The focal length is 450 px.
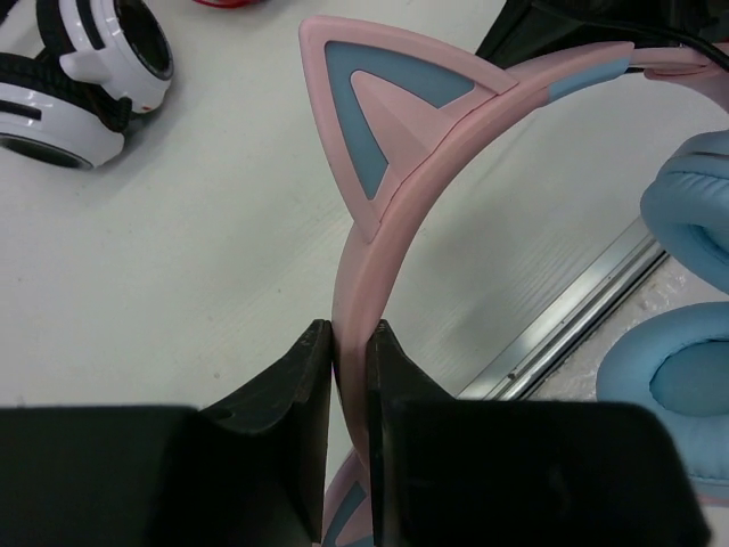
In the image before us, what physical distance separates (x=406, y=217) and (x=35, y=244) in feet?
1.296

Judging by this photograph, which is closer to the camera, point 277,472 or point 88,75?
point 277,472

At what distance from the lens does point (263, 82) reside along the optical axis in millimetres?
381

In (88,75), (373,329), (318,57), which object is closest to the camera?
(318,57)

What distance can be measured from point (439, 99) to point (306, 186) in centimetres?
29.0

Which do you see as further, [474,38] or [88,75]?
[474,38]

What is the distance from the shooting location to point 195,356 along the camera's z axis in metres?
0.363

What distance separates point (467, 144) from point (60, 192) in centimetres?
40.0

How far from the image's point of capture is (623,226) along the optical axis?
0.368 metres

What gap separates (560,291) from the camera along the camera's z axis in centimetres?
36.4

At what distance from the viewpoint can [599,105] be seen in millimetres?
376

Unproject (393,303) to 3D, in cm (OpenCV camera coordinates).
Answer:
(2.1, 2.0, 36.5)

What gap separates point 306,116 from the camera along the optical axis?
379 millimetres

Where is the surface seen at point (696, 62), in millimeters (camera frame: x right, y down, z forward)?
(78, -51, 104)

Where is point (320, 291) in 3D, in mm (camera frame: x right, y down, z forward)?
(-39, 10, 366)

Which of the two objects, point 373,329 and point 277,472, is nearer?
point 277,472

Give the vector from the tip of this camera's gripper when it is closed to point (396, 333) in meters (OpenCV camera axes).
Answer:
(0.030, 0.028, 0.213)

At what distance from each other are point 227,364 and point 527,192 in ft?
0.939

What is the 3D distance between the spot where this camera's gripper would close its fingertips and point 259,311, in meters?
0.231

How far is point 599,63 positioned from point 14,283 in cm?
44.5

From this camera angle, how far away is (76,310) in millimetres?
367

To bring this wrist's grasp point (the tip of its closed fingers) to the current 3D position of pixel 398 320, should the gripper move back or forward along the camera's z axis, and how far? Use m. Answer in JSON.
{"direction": "forward", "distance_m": 0.214}

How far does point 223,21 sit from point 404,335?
31.5 cm

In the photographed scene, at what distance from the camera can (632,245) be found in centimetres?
36.6

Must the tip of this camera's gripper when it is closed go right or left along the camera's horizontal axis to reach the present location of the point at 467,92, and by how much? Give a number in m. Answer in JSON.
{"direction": "right", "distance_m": 0.027}

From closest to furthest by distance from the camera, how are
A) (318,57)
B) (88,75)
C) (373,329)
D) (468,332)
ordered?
(318,57) < (373,329) < (88,75) < (468,332)

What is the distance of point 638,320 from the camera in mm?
356
